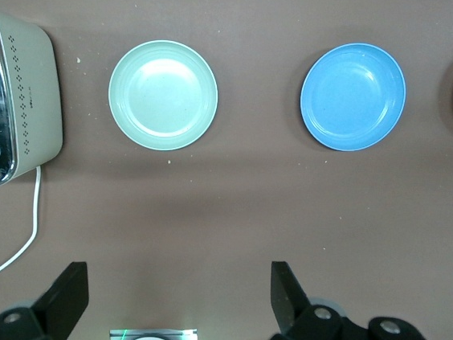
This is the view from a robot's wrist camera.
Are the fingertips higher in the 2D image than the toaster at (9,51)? No.
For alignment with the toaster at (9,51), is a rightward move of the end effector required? No.
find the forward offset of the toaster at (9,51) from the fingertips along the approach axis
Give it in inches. Approx. 10.6in.
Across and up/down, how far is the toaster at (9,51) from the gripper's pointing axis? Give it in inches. Left by 9.8in, up by 6.9in.
